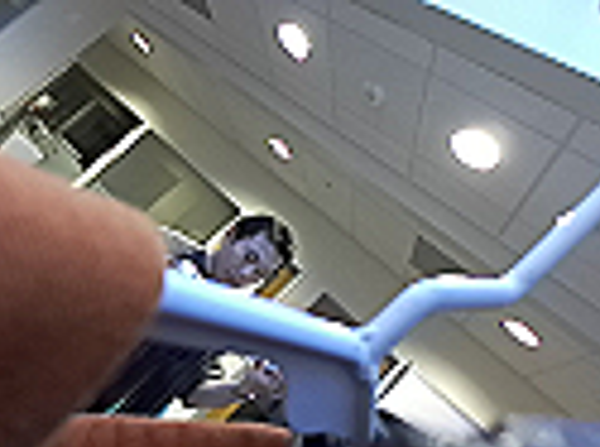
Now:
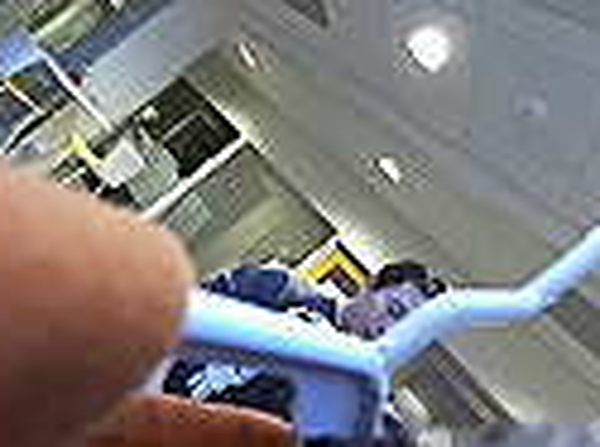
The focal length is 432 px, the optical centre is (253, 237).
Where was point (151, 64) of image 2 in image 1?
[40, 52]
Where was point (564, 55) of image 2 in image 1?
[390, 49]
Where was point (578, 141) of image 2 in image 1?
[410, 119]
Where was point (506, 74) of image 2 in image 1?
[354, 64]
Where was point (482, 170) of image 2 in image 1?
[348, 146]
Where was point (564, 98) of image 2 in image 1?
[396, 84]
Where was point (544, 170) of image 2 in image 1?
[392, 144]
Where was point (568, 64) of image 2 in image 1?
[395, 57]
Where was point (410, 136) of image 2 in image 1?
[289, 119]
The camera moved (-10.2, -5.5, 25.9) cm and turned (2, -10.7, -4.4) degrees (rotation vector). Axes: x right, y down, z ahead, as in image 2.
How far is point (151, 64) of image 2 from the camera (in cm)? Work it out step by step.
In image 1: (40, 52)
Lens distortion: small
With the camera's turn undone = (40, 52) rotated by (-2, 10.7, 4.4) degrees = (148, 70)
Shift in y = 70 − 64 = 6 px, too small to triangulate
Depth by eye ≈ 364.0 cm
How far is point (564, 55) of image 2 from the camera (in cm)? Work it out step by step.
In image 1: (390, 49)
Lens distortion: small
With the camera's turn undone = (390, 49) rotated by (-2, 10.7, 4.4) degrees = (498, 67)
Shift in x = 498 − 564 = -66 px
Pixels from centre = 498 − 253 = 245 px
Depth = (focal length × move right − pixels from centre × move ahead) ÷ shift = (432 × (-10.2) − 245 × 25.9) ÷ (-66) = (-4406.4 − 6345.5) ÷ (-66) = -10751.9 ÷ (-66) = 162.9 cm
